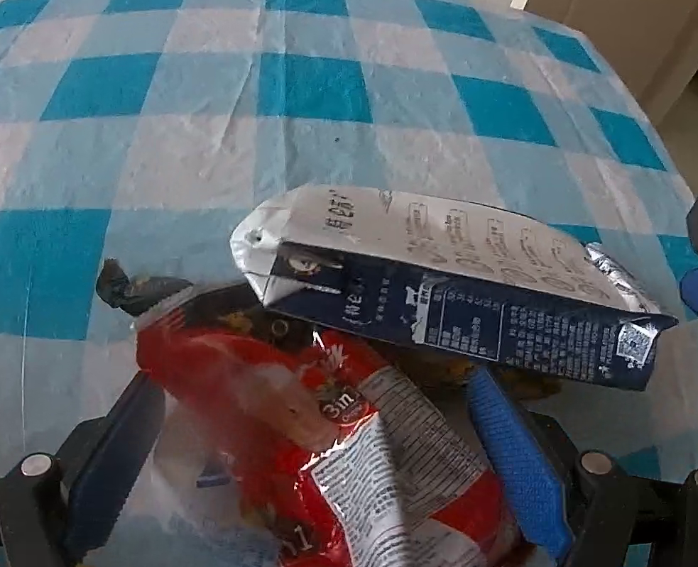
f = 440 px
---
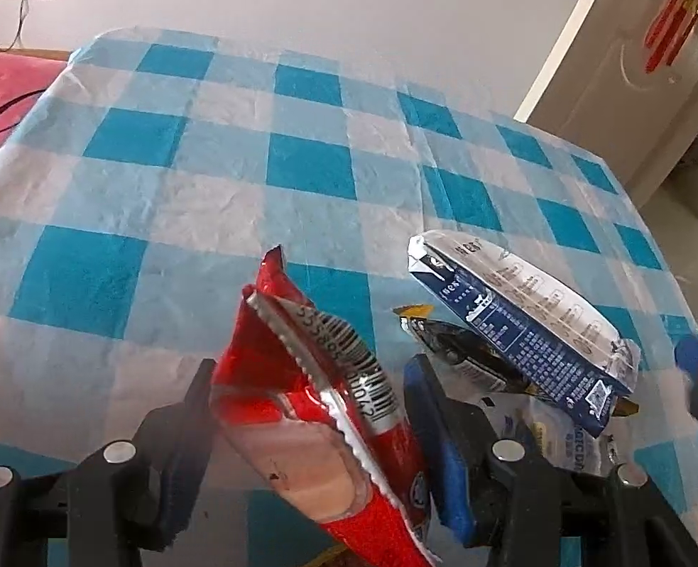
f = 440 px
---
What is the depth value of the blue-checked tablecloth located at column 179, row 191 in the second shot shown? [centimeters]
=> 22.2
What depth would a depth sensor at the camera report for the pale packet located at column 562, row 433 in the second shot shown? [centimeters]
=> 18.8
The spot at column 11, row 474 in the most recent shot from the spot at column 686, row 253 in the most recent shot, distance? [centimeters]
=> 333.8
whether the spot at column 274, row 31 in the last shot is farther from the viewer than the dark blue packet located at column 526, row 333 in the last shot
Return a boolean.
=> True
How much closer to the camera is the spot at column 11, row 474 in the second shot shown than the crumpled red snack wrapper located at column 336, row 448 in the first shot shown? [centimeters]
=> 3.1
